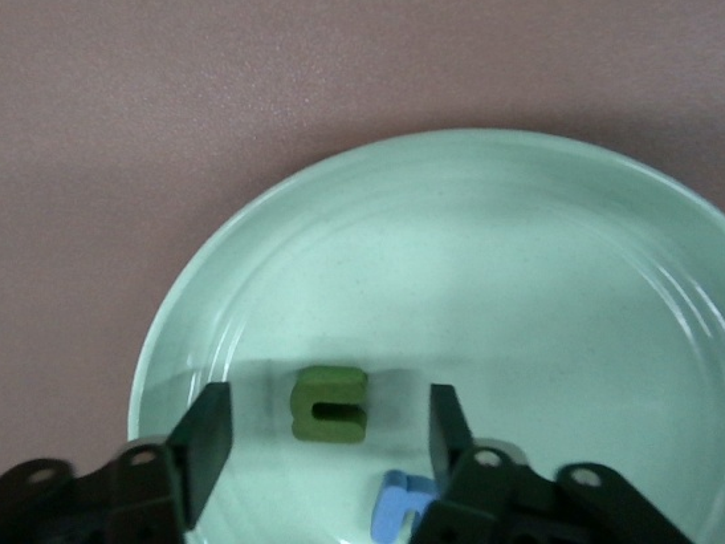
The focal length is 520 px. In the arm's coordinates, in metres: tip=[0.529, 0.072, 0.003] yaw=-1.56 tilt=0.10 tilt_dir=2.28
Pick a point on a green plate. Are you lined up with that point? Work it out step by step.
Green plate: at (622, 240)
Going straight down, the gripper lands at: (328, 425)
Error right in the image ≈ 0.088 m
Error up in the image ≈ 0.059 m
Image right, in the arm's axes = (cos(yaw), sin(yaw)) = (cos(-1.56), sin(-1.56)) = (0.011, -1.000)
Image up, in the arm's axes = (-sin(yaw), cos(yaw)) = (1.000, 0.011)
Move = error right × image right + error up × image up = 0.088 × (0.011, -1.000) + 0.059 × (1.000, 0.011) = (0.060, -0.087) m
Target = tip + move = (0.529, 0.072) + (0.060, -0.087) = (0.589, -0.015) m
Length of the move = √(0.060² + (-0.087)²) = 0.106 m
Lined up (within 0.02 m)? 0.106 ≥ 0.02, so no
